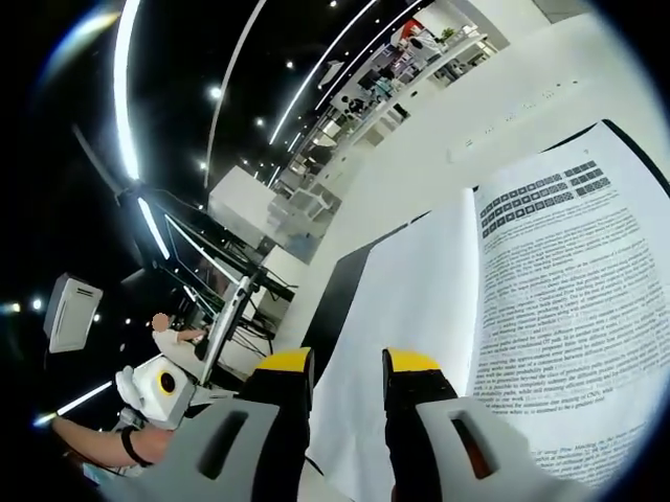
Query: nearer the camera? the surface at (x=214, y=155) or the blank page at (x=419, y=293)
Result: The blank page at (x=419, y=293).
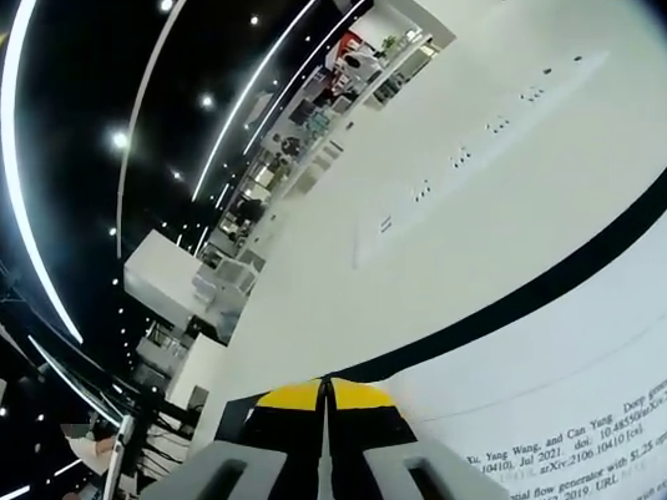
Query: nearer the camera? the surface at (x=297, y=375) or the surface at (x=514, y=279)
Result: The surface at (x=514, y=279).
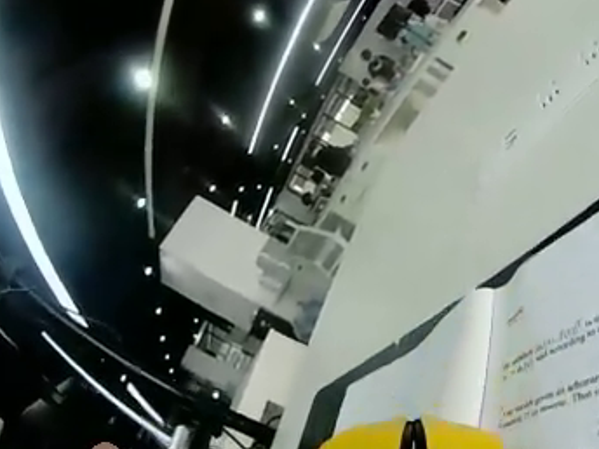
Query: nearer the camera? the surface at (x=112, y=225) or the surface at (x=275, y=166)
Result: The surface at (x=112, y=225).
